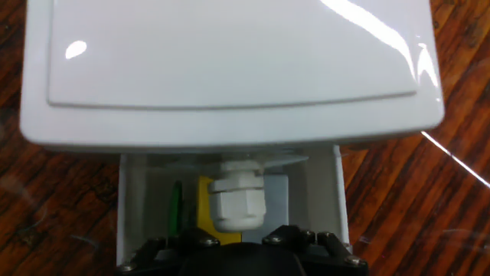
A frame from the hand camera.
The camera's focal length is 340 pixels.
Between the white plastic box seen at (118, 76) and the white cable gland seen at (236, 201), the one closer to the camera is the white plastic box.
